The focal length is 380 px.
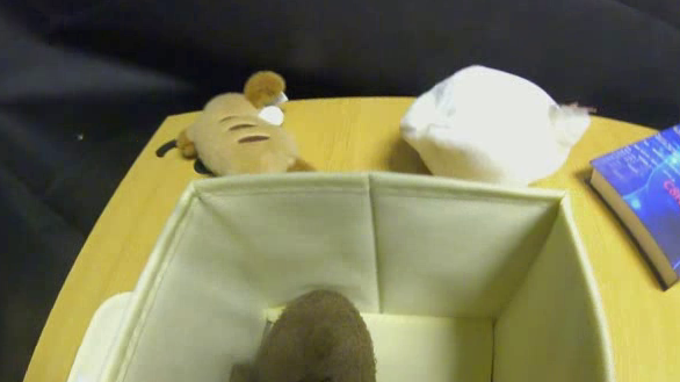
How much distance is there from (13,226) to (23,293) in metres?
0.144

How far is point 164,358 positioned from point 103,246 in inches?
12.82

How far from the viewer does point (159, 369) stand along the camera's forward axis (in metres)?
0.130

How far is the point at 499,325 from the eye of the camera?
0.757 feet

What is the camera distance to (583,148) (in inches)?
16.89

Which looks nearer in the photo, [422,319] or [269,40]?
[422,319]

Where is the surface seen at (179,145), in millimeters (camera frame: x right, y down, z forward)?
(-214, -80, 487)

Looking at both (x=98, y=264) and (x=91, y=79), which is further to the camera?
(x=91, y=79)

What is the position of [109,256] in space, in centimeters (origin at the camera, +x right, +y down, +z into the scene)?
(-26.4, 7.3, 37.5)

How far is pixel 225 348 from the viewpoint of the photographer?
0.613ft

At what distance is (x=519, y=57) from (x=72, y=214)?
860mm

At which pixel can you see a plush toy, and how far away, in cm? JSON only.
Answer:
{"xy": [240, 135], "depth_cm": 41.5}

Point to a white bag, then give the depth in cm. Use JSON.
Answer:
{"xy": [490, 123], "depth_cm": 31.2}

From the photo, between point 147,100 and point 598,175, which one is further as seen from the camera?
point 147,100

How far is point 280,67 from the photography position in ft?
1.911

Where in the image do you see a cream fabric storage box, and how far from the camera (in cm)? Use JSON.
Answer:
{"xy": [552, 309], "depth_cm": 15.1}

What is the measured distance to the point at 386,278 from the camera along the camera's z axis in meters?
0.224

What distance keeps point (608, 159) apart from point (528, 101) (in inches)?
5.57

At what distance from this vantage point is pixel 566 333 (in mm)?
130

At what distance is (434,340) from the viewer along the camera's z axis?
242mm
